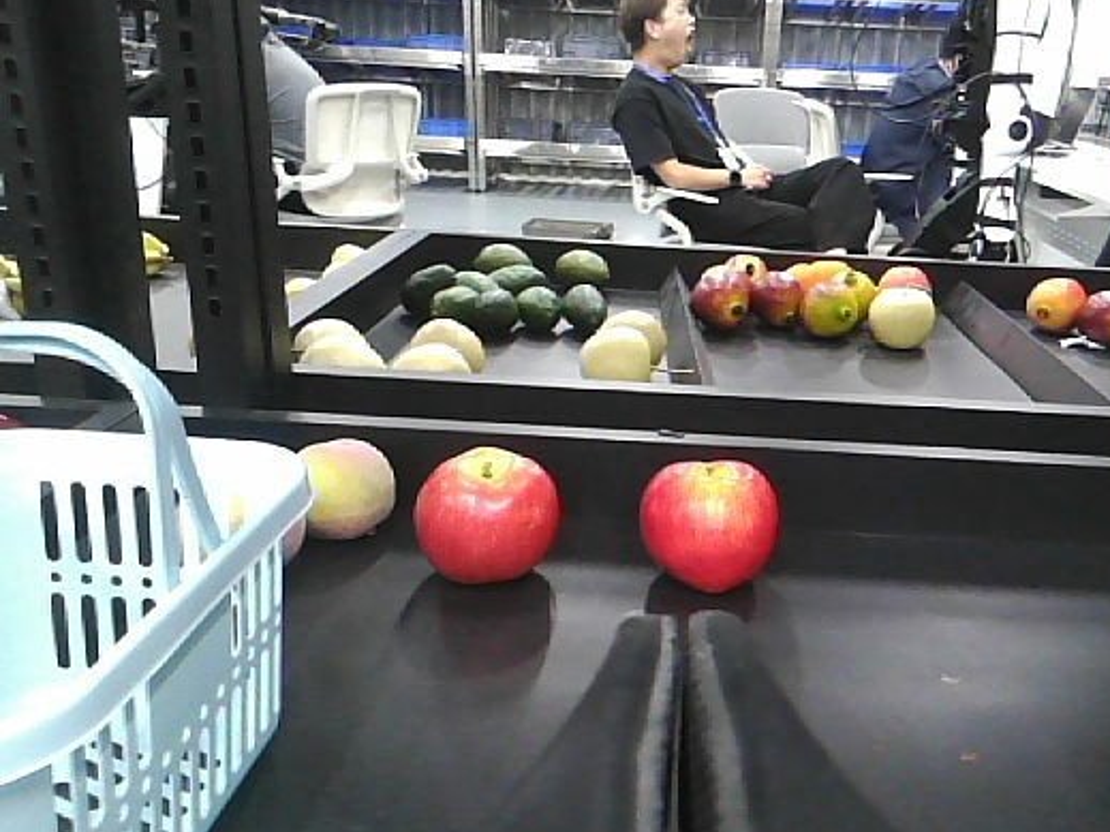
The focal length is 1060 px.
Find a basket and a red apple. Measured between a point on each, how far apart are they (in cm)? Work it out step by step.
Basket: at (140, 670), depth ≈ 37.5 cm
Red apple: at (711, 514), depth ≈ 70.8 cm
Gap in the image plane ≈ 21.2 cm
Depth gap = 70.8 - 37.5 = 33.3 cm
Total distance = sqrt(gap in the image plane^2 + depth gap^2) = sqrt(21.2^2 + 33.3^2) = 39.5 cm
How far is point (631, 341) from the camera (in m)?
1.074
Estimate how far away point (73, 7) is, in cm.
79.7
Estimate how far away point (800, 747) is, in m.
0.089
